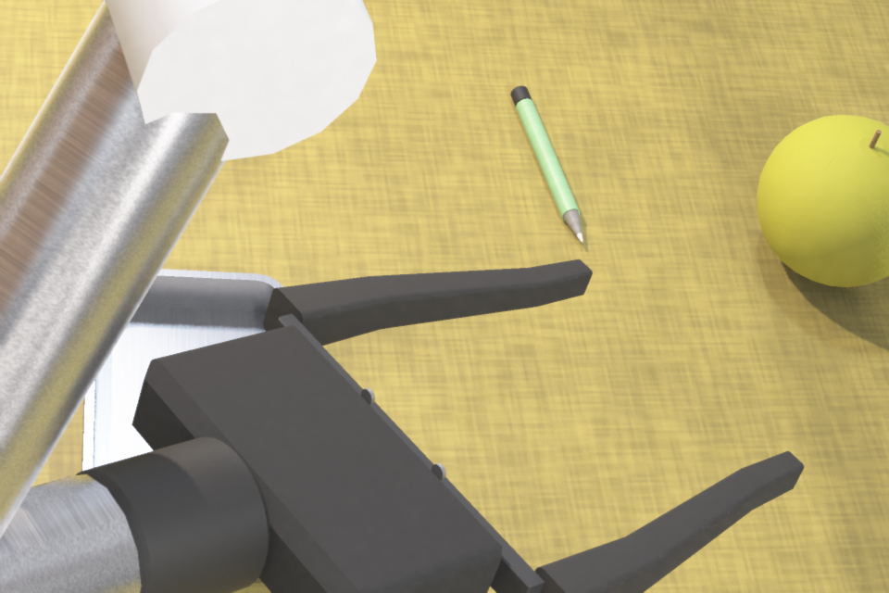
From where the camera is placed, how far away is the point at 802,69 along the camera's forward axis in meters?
1.07

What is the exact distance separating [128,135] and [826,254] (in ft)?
1.80

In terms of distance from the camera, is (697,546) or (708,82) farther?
(708,82)

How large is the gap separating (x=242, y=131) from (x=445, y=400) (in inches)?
17.72

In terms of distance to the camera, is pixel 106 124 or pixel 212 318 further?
pixel 212 318

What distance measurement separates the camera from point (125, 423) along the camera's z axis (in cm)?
85.4

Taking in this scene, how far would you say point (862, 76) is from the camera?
3.540ft

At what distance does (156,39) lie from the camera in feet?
1.40

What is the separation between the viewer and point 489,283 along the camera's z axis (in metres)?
0.66

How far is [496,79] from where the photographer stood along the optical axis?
3.371 feet

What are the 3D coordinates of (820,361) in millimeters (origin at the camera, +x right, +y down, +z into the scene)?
(175, 30, 949)

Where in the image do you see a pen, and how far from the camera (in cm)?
(547, 158), 98.7 cm

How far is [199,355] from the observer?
0.58 metres

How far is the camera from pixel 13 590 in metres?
0.48

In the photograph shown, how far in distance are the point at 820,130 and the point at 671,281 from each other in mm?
98

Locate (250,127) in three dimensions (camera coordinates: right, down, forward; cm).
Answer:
(-4.3, -3.8, 45.5)

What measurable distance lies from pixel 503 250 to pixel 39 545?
0.49 meters

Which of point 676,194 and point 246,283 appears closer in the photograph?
point 246,283
